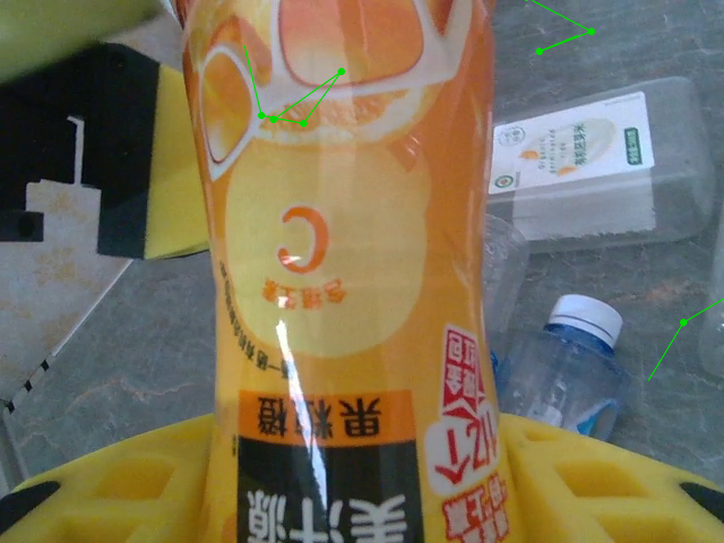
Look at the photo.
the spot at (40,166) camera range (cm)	12.1
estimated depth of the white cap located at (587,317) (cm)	21.1
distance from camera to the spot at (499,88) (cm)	39.8
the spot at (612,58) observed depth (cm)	35.2
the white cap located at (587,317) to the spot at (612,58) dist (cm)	25.5
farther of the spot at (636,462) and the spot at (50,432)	spot at (50,432)
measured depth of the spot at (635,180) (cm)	22.7
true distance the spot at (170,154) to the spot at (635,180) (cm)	21.9
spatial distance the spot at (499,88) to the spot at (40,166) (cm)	37.3
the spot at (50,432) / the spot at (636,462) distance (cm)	53.8
